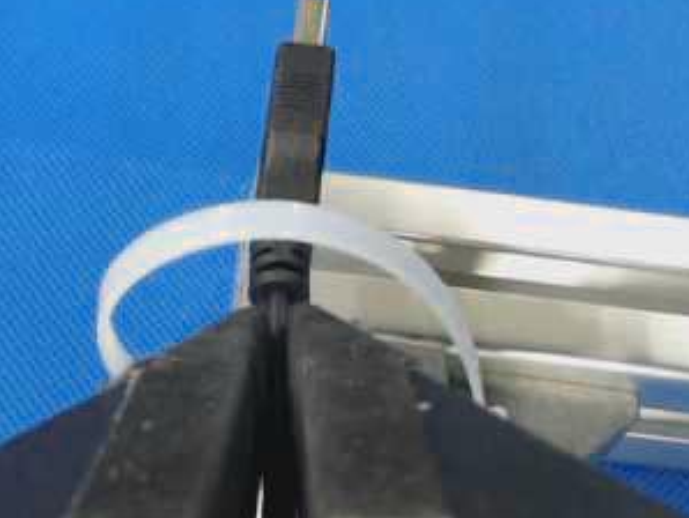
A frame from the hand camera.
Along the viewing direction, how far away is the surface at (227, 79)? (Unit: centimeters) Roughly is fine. 27cm
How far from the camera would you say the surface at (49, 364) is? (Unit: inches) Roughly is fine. 9in
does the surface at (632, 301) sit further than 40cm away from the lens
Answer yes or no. no
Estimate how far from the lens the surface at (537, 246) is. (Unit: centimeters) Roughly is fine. 22cm
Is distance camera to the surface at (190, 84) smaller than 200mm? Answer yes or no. no
